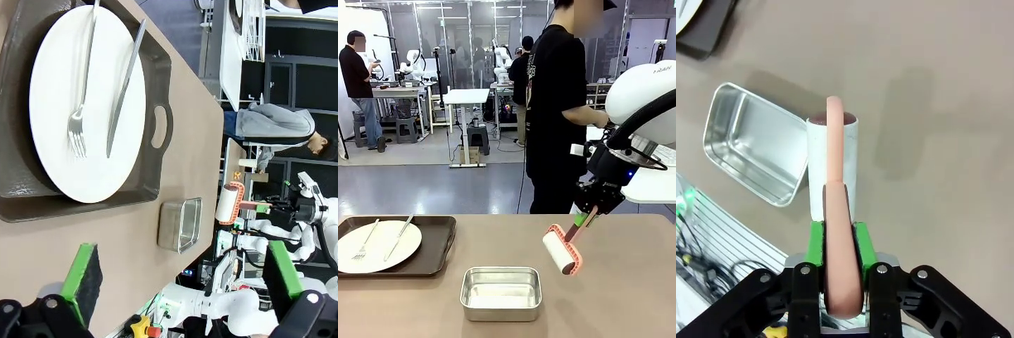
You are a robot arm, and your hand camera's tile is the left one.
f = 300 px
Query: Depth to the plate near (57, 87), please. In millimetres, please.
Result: 310 millimetres from the camera.
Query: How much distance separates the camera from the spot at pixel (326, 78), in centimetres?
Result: Maybe 402.4 centimetres.
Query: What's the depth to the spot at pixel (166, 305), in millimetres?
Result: 1101 millimetres, roughly.
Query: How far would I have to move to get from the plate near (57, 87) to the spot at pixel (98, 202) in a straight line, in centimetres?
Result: Best guess: 17.2 centimetres.
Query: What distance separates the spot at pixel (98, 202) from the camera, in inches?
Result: Around 16.2 inches.
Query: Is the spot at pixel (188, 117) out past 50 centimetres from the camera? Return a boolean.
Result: true
